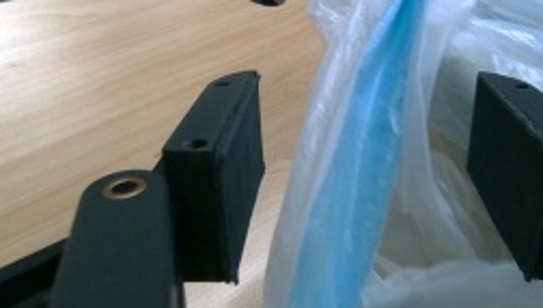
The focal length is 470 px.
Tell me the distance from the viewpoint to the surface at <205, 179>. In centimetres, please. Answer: 8.2
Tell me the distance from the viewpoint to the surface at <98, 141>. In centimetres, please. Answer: 34.0
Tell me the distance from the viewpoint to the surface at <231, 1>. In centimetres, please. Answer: 49.2
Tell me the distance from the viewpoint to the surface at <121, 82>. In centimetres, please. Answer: 38.2
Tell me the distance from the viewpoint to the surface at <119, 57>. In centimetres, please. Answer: 40.2
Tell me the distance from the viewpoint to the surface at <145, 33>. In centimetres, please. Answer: 42.8
